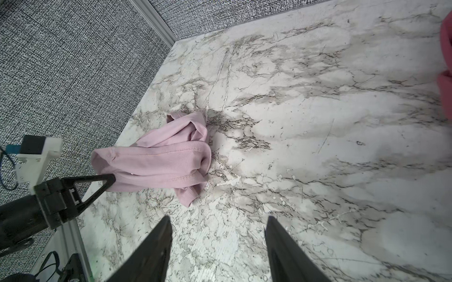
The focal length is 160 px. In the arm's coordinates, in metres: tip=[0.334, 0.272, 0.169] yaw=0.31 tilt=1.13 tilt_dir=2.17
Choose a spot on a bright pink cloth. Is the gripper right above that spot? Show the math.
Bright pink cloth: at (167, 160)
Going straight down, the gripper lands at: (279, 235)
Error right in the image ≈ -0.164 m
Error up in the image ≈ 0.115 m
Image right, in the arm's axes = (cos(yaw), sin(yaw)) = (cos(0.31), sin(0.31)) = (0.952, 0.305)
Image up, in the arm's axes = (-sin(yaw), cos(yaw)) = (-0.305, 0.952)
Move = error right · image right + error up · image up = -0.164 · (0.952, 0.305) + 0.115 · (-0.305, 0.952) = (-0.191, 0.059) m
New position = tip + move = (0.334, 0.272) + (-0.191, 0.059) = (0.143, 0.331) m
Length of the move = √((-0.191)² + 0.059²) = 0.200 m
Lined up (within 0.02 m)? 0.200 ≥ 0.02, so no
